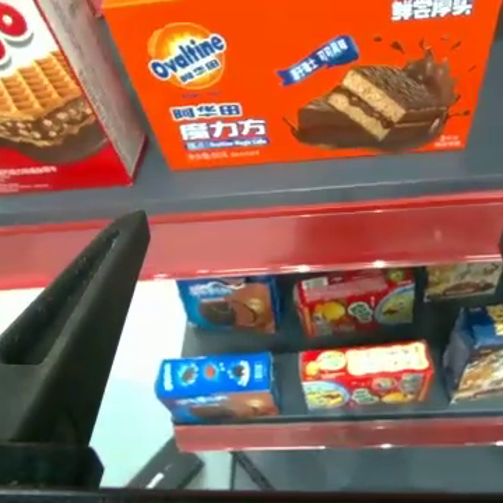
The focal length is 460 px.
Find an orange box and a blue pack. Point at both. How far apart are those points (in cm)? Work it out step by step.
Orange box: at (305, 78), depth ≈ 21.4 cm
Blue pack: at (211, 389), depth ≈ 51.7 cm
Gap in the image plane ≈ 24.9 cm
Depth gap = 51.7 - 21.4 = 30.3 cm
Total distance = √(gap in the image plane² + depth gap²) = √(24.9² + 30.3²) = 39.2 cm
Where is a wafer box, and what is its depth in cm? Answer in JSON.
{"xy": [10, 81], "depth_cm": 20.5}
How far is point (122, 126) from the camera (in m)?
0.244
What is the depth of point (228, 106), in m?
0.226
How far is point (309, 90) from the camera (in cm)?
21.9
